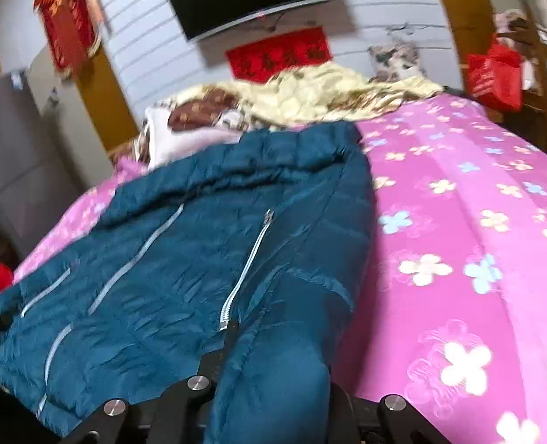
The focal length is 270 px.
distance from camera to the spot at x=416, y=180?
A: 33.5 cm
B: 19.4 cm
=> A
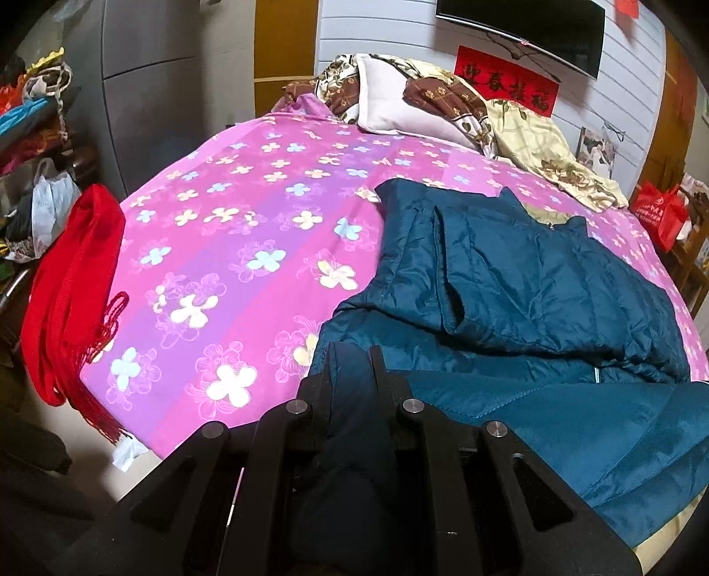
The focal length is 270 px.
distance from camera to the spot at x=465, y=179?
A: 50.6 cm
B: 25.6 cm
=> A
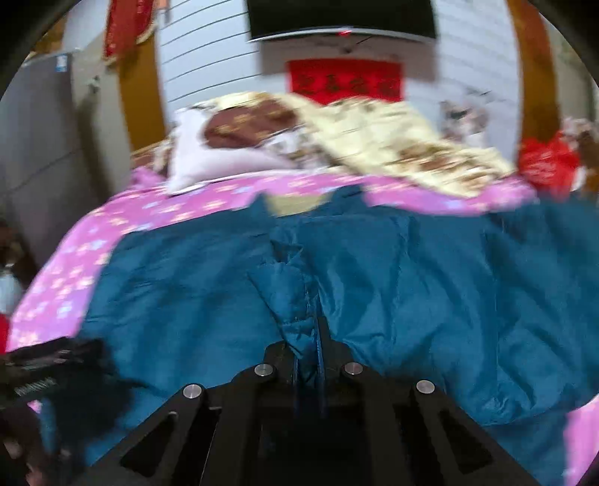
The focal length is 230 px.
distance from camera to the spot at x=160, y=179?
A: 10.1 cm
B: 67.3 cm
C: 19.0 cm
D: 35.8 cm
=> B
